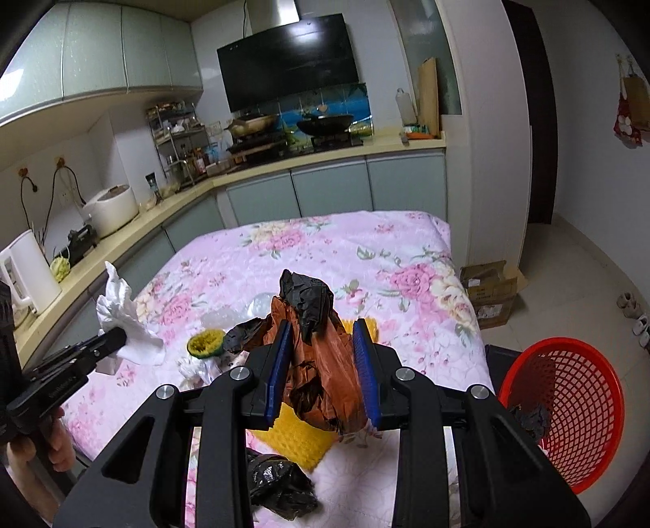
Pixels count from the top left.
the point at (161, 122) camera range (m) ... 1.052
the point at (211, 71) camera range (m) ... 1.229
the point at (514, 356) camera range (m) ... 0.359
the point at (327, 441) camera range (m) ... 0.174
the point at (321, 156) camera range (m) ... 1.074
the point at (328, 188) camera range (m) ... 1.143
